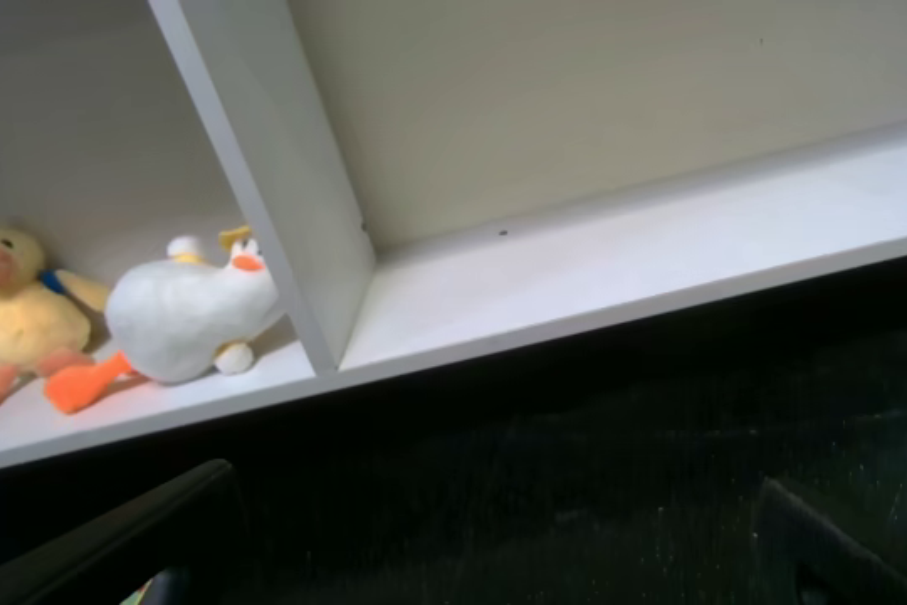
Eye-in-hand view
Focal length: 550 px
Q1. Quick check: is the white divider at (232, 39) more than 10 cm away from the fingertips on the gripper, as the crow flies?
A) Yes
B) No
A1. A

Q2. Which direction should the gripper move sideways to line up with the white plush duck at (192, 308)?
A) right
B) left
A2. B

